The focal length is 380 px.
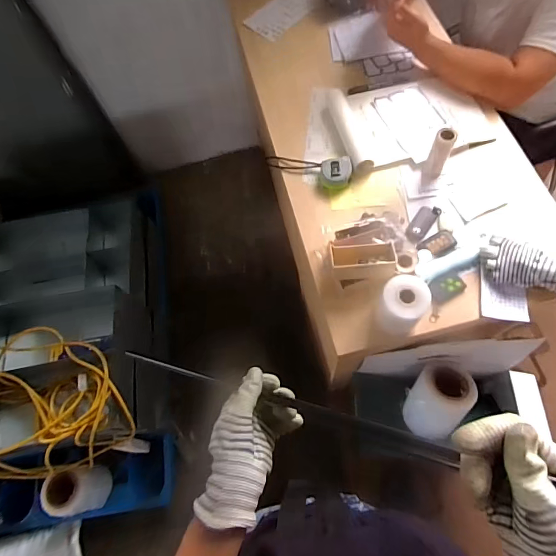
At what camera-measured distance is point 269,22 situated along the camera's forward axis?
3.221ft

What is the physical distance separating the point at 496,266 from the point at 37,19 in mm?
1357

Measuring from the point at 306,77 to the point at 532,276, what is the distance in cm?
65.5

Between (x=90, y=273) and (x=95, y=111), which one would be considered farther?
(x=95, y=111)

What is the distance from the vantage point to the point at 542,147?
3.999 feet

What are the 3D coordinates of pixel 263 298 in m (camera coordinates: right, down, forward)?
(-0.063, 0.089, 1.610)

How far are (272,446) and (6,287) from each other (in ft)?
4.26

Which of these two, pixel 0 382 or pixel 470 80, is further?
pixel 0 382

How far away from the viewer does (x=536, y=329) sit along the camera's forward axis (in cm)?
136.0

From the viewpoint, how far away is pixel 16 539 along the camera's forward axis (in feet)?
3.56

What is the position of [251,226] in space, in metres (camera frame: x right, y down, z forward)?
(-0.115, -0.221, 1.604)

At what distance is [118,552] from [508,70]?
164.1 cm

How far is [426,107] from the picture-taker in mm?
845

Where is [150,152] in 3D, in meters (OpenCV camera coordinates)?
(-0.536, -0.532, 1.593)

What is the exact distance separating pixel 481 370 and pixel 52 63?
4.980ft

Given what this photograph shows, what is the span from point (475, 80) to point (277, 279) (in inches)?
39.29

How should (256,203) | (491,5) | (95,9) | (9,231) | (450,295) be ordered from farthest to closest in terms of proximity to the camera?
(256,203), (9,231), (95,9), (491,5), (450,295)

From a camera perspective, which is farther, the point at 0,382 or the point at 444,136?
the point at 0,382

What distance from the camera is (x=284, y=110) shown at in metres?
0.89

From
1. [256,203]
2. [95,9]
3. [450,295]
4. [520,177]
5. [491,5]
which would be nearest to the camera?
[450,295]

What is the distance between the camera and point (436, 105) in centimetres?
84.2

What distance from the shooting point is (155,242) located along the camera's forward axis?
1.37m

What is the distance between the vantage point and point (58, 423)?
91.3cm
